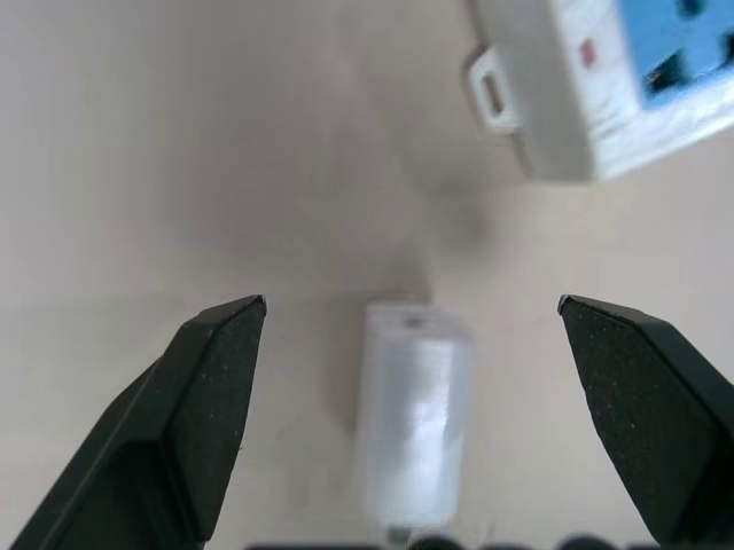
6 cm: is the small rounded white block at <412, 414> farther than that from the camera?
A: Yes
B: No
A
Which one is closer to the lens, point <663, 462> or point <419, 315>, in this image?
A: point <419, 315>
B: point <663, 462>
B
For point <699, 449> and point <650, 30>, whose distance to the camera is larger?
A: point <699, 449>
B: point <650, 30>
B
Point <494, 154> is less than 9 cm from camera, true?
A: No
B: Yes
A
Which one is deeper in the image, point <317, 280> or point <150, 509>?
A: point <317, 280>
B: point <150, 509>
A
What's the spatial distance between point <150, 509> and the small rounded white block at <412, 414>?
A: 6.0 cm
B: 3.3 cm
A
